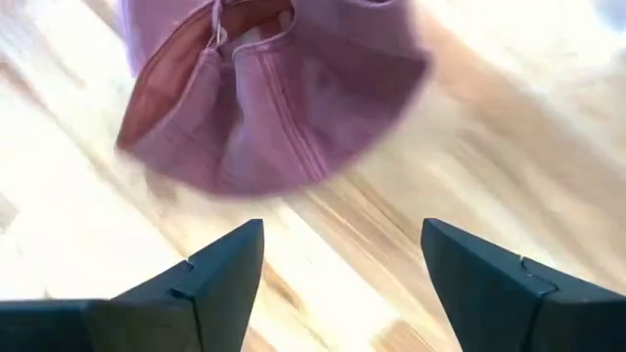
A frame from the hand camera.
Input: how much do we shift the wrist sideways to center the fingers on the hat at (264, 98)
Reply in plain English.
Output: The lateral move that lines the hand up with the hat at (264, 98) is 0.049 meters to the left.
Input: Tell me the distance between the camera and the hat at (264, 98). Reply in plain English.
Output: The hat at (264, 98) appears at a camera distance of 0.222 meters.
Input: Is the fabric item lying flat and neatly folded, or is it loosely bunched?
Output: It is loosely bunched, with folds and an opening visible.
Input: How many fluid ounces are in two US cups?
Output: 16 fluid ounces
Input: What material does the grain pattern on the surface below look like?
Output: Wood
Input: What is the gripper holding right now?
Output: Nothing; its two dark fingers are apart with only the surface visible between them.
